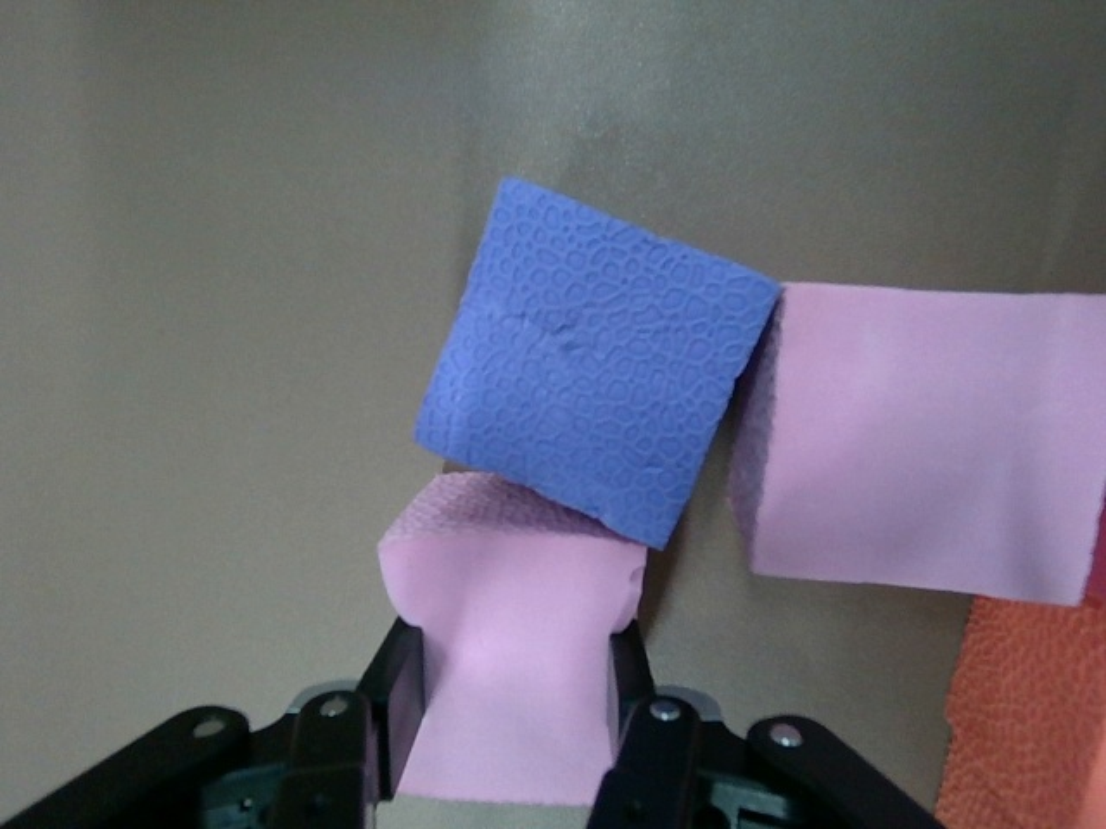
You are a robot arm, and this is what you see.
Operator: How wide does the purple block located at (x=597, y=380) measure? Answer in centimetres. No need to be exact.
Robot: The purple block located at (x=597, y=380) measures 6 cm across.
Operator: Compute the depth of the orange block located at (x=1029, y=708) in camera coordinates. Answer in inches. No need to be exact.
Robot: In camera coordinates, the orange block located at (x=1029, y=708) has a depth of 6 in.
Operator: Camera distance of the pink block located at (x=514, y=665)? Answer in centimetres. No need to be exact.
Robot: The pink block located at (x=514, y=665) lies at roughly 14 cm from the camera.
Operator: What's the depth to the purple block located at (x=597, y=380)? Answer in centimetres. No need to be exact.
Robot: The z-distance from the camera to the purple block located at (x=597, y=380) is 14 cm.
